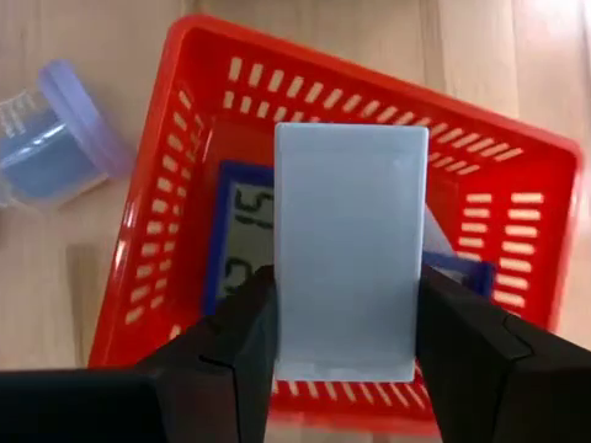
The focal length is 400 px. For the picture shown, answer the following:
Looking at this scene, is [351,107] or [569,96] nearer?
[351,107]

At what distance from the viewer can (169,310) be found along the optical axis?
0.528ft

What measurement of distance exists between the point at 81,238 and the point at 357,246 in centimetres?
12.0

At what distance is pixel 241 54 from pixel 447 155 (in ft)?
0.319

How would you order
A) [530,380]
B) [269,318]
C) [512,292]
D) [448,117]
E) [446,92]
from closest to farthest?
[530,380] → [269,318] → [448,117] → [512,292] → [446,92]

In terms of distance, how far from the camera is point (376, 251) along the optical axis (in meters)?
0.094

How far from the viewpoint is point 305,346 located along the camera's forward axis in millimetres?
99

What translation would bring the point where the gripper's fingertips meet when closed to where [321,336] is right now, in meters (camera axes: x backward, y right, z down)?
(0.011, -0.008, 0.010)

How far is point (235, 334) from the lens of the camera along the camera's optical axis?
70 millimetres

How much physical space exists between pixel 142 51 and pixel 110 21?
16mm

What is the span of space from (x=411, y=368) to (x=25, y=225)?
5.88 inches

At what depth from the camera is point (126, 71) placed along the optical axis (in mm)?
165

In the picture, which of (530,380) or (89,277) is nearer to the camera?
(530,380)

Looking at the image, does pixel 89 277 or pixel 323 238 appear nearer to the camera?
pixel 323 238

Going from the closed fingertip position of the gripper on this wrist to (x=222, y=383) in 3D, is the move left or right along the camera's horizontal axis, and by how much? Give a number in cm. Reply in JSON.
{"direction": "left", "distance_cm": 2.5}

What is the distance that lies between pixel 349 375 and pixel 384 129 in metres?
0.060

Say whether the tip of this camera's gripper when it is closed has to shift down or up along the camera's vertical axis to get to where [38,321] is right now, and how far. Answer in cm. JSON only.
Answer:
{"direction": "down", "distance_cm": 2.1}

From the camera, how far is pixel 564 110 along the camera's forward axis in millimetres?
215

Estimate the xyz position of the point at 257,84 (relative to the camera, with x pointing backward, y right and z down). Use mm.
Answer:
(-141, -13, -48)

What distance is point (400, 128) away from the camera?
0.292 feet

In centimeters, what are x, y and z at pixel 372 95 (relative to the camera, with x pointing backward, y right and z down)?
(-13.5, 2.6, -4.3)

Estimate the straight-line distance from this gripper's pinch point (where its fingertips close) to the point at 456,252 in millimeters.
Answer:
102

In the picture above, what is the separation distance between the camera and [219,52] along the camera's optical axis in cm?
12.5

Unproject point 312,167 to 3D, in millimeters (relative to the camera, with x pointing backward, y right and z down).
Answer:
(-92, 4, -12)

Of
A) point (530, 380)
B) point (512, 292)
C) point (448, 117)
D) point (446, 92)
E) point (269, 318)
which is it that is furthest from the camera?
point (446, 92)

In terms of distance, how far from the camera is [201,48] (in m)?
0.122

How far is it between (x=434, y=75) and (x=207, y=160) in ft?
0.390
